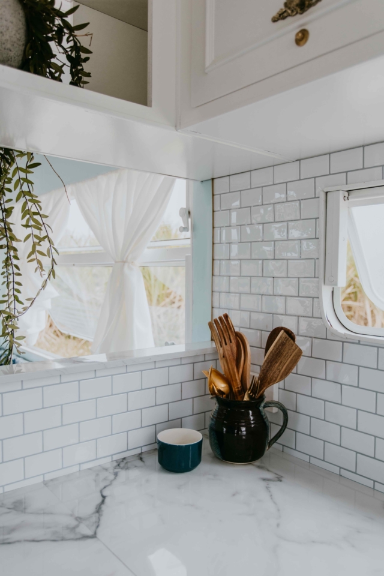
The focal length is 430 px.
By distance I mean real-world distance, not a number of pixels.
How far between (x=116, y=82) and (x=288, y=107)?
0.37 metres

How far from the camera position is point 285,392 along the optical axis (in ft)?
4.15

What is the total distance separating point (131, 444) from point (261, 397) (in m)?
0.38

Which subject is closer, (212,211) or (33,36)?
(33,36)

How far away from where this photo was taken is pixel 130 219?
2.23m

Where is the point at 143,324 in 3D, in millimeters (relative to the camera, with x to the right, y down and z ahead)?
(-251, 188, 2244)

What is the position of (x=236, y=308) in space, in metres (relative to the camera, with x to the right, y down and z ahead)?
(0.15, 0.07, 1.43)

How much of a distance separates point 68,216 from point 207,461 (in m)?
2.29

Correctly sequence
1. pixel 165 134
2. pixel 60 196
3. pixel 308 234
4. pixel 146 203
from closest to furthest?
pixel 165 134, pixel 308 234, pixel 146 203, pixel 60 196

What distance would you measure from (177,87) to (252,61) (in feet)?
0.73

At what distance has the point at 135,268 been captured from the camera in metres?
2.29

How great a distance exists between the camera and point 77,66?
0.87 m

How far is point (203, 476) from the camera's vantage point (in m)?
1.09

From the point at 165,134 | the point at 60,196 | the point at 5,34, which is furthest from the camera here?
the point at 60,196

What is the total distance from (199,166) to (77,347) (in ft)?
6.83

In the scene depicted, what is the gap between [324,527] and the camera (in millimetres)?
875

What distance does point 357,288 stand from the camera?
147 cm

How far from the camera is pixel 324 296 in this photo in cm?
115

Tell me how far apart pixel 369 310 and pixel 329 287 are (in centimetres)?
36

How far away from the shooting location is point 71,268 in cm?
309

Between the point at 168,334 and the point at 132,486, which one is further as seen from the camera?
the point at 168,334

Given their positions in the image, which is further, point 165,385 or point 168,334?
point 168,334

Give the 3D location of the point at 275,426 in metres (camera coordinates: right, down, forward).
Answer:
(0.25, 0.42, 1.30)
